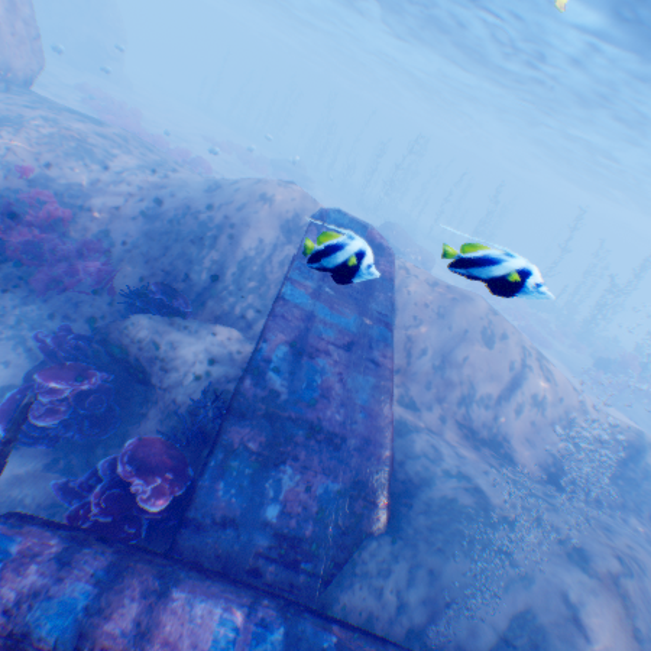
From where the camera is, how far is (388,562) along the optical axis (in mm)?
6114

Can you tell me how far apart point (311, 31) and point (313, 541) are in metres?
52.4

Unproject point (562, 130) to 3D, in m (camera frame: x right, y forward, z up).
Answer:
(17.85, 33.19, 14.74)

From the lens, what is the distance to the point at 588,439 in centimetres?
958

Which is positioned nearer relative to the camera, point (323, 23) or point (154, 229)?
point (154, 229)

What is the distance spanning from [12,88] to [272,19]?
48159 millimetres

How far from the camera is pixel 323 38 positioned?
1843 inches

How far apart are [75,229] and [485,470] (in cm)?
960

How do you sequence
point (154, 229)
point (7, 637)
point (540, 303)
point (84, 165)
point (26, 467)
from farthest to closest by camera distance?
point (540, 303)
point (84, 165)
point (154, 229)
point (26, 467)
point (7, 637)

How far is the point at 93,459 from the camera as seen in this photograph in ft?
22.7

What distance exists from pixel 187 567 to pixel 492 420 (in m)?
6.55

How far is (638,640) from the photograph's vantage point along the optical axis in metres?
5.48

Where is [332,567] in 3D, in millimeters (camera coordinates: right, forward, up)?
(93, 6084, -2991)

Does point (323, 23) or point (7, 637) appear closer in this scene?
point (7, 637)

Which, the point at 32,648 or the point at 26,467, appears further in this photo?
the point at 26,467

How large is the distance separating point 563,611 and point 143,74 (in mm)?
67186

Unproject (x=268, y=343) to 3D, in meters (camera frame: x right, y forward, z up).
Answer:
(-0.84, 6.93, -0.24)

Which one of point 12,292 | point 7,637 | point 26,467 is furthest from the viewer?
point 12,292

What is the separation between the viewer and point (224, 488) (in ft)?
19.8

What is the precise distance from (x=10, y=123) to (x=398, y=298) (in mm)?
10536

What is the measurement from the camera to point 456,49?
2717cm

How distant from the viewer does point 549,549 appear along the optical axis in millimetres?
6052

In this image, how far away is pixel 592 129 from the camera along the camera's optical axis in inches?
1135
